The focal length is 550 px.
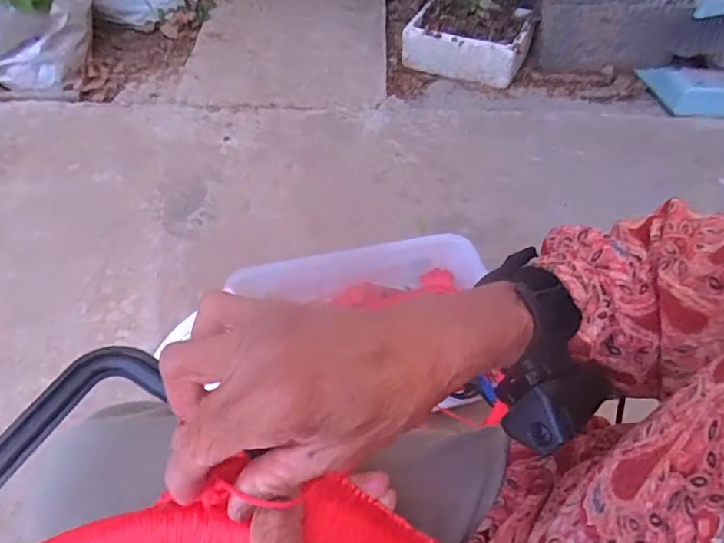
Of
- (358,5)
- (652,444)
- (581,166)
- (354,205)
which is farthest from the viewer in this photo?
(358,5)

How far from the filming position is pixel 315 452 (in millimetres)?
250

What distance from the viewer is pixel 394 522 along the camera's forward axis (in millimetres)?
298

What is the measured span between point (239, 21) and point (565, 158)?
3.539 feet

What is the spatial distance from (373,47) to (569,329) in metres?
1.456

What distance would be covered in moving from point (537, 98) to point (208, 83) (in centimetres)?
86.8

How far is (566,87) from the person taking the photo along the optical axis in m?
1.498

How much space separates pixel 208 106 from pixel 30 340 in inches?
29.60

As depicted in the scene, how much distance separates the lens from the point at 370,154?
4.175 feet

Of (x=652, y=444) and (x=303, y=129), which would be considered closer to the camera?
(x=652, y=444)

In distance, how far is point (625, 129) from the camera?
4.336 feet

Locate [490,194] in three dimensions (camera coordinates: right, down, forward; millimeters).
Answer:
(281, -168, 1194)

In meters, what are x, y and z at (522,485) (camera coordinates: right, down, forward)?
(0.107, 0.142, 0.369)

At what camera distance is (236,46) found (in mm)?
1605

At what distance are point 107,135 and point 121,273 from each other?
0.470 m

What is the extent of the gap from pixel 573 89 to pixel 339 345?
4.806 feet

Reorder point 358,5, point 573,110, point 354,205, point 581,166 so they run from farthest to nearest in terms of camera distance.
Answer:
point 358,5
point 573,110
point 581,166
point 354,205

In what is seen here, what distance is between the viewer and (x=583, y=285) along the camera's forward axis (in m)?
0.310

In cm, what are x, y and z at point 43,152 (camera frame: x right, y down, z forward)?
(-72.8, -27.4, 126.8)

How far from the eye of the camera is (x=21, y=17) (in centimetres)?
132.4

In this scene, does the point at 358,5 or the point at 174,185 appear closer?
the point at 174,185

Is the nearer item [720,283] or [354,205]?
[720,283]

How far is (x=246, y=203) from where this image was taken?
115.9 cm
